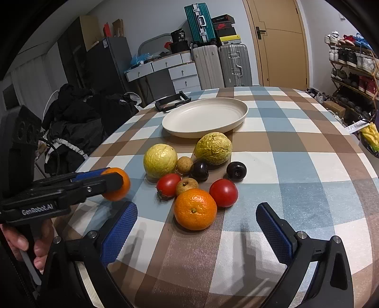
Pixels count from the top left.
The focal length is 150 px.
The spot at x=100, y=80 — depth?
That's 1596 mm.
From the camera's point of view, how much farther is the spot at x=121, y=56 than the spot at x=91, y=182?
1385 mm farther.
How far is the spot at x=91, y=182 to the spot at x=154, y=81?
Best guess: 2425 mm.
Next: the spot at x=281, y=248 or the spot at x=154, y=81, which is closer to the camera?
The spot at x=281, y=248, it seems.
Please compare the spot at x=306, y=194 and the spot at x=125, y=206 and say which is nearer to the camera.
The spot at x=125, y=206 is closer.
Measure the spot at x=121, y=56 to the spot at x=281, y=248, straight line.
They're about 2475 mm apart.
